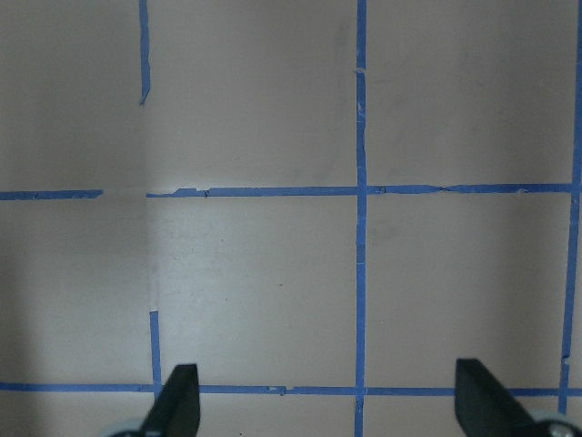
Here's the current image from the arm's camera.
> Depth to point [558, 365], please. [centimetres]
roughly 49.3 centimetres
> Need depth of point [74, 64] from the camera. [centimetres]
roughly 48.3 centimetres
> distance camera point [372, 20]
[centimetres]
roughly 46.3 centimetres
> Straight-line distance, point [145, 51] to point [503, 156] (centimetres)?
roughly 42.1 centimetres
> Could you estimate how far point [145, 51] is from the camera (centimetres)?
roughly 47.8 centimetres
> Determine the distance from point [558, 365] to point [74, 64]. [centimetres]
roughly 66.3 centimetres
